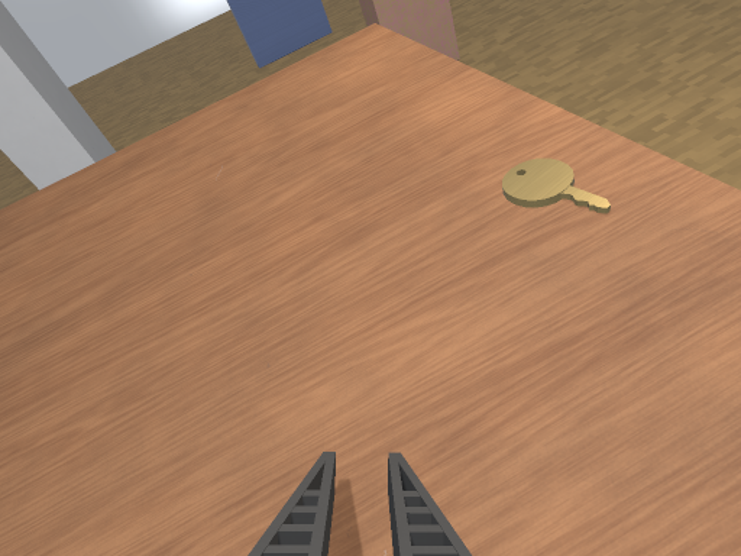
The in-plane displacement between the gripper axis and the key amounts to 7.3 centimeters right and 8.2 centimeters up.
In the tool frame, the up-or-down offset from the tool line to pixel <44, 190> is 9.6 centimeters up.
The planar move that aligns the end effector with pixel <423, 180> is 2.8 centimeters right and 8.9 centimeters up.
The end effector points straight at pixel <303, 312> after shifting 2.3 centimeters left and 3.3 centimeters up.
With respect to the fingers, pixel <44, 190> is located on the left.
